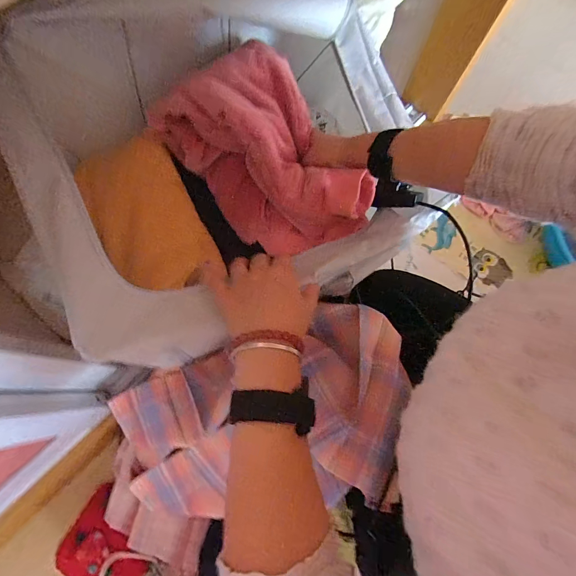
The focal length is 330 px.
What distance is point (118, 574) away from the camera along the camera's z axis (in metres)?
0.560

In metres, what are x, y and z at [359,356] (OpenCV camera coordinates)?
(0.102, 0.097, 0.482)

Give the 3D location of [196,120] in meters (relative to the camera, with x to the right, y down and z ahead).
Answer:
(-0.132, -0.242, 0.471)

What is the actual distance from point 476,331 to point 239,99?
41.1cm

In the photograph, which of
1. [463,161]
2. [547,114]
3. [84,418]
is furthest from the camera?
[84,418]

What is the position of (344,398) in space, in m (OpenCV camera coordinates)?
(0.074, 0.145, 0.448)

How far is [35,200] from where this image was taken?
1.079 feet

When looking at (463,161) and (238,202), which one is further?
(238,202)

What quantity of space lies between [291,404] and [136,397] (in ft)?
1.175

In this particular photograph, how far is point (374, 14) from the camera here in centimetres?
60.6

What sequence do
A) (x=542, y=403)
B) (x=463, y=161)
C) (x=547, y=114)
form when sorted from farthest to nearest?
1. (x=463, y=161)
2. (x=547, y=114)
3. (x=542, y=403)

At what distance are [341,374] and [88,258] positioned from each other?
0.338 meters

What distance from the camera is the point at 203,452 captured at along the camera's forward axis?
1.639 ft

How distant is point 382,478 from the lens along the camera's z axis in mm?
420

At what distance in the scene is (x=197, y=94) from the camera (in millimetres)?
449

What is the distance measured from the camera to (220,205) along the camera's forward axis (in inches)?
21.43

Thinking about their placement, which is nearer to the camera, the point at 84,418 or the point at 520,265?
the point at 84,418

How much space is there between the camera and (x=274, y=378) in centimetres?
27.5

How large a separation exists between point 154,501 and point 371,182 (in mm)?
570

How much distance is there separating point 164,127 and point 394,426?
539 mm

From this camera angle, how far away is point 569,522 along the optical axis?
0.461ft

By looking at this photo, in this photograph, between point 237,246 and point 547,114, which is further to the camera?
point 237,246

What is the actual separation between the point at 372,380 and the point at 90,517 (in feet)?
1.821
